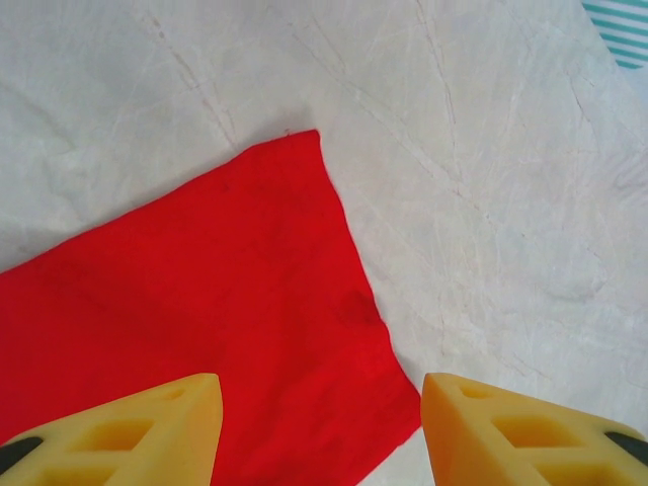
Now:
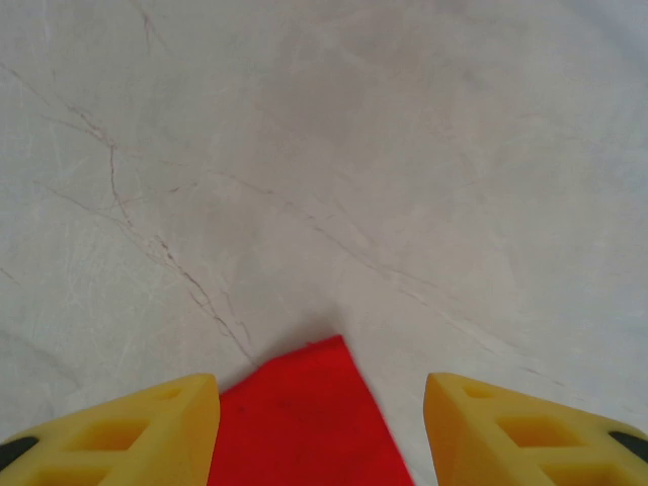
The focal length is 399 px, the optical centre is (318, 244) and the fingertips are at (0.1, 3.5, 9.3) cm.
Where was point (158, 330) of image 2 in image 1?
[150, 105]
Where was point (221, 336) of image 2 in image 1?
[208, 120]
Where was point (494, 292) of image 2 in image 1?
[435, 123]
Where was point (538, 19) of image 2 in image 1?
out of view
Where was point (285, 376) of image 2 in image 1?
[264, 162]
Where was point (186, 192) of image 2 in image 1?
out of view
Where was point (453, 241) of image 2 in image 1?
[405, 71]
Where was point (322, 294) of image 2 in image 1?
[297, 95]
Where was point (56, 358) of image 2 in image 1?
[50, 115]
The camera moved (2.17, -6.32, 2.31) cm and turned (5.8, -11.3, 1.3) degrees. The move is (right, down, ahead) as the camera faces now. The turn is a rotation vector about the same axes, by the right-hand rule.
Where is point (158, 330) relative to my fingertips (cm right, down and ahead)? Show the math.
Same point in image 1: (150, 105)
Lens distortion: small
With the camera's turn undone = (150, 105) rotated by (-5.8, 11.3, -1.3) degrees = (238, 158)
Disparity in y = 158 − 330 = -172 px
Pixels from centre = 158 − 244 = -86 px
Depth = (focal length × move down − pixels from centre × move ahead) ÷ disparity = (399 × (-6.32) − (-86) × 2.31) ÷ (-172) = (-2521.68 − (-198.66)) ÷ (-172) = -2323.02 ÷ (-172) = 13.5 cm
Right of the camera = (x − centre x) × depth ÷ focal length = (158 − 318) × 13.5 ÷ 399 = -5.4 cm
Down from the camera = (y − centre y) × depth ÷ focal length = (330 − 244) × 13.5 ÷ 399 = 2.9 cm
From the fingertips = (right, down, depth) − fingertips = (-5.4, 2.9, 13.5) − (0.1, 3.5, 9.3) = (-5.5, -0.6, 4.2) cm
Would closing now pinch that exact spot? no
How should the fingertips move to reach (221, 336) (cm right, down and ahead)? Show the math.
Same point in image 1: (208, 120)
Lens distortion: small
With the camera's turn undone = (208, 120) rotated by (-5.8, 11.3, -1.3) degrees = (289, 168)
Disparity in y = 168 − 336 = -168 px
Pixels from centre = 168 − 244 = -76 px
Depth = (focal length × move down − pixels from centre × move ahead) ÷ disparity = (399 × (-6.32) − (-76) × 2.31) ÷ (-168) = (-2521.68 − (-175.56)) ÷ (-168) = -2346.12 ÷ (-168) = 14.0 cm
Right of the camera = (x − centre x) × depth ÷ focal length = (221 − 318) × 14.0 ÷ 399 = -3.4 cm
Down from the camera = (y − centre y) × depth ÷ focal length = (336 − 244) × 14.0 ÷ 399 = 3.2 cm
From the fingertips = (right, down, depth) − fingertips = (-3.4, 3.2, 14.0) − (0.1, 3.5, 9.3) = (-3.5, -0.3, 4.7) cm
Would closing now pinch that exact spot? no
